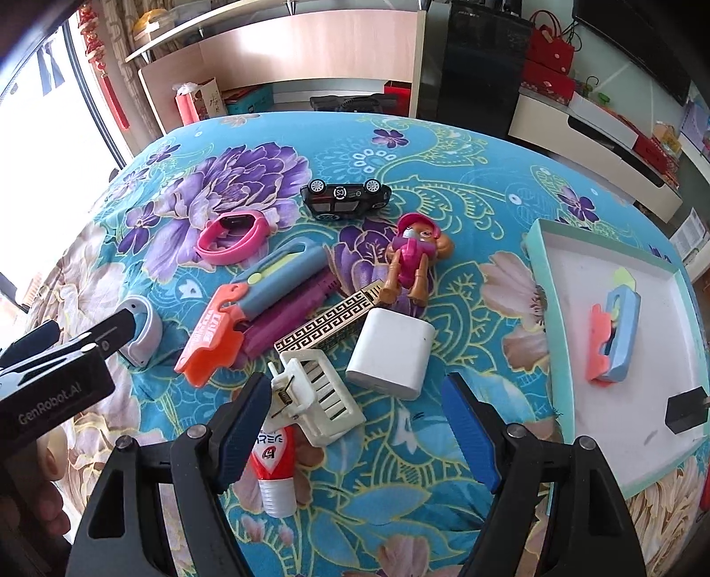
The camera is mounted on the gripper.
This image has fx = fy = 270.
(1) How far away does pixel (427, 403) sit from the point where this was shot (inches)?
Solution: about 6.0 in
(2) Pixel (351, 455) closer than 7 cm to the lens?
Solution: nope
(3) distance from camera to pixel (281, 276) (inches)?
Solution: about 6.8 in
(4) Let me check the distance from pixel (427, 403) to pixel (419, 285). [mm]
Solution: about 71 mm
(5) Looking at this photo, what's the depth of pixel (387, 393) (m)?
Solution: about 0.152 m
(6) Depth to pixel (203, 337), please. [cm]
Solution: about 14.1 cm
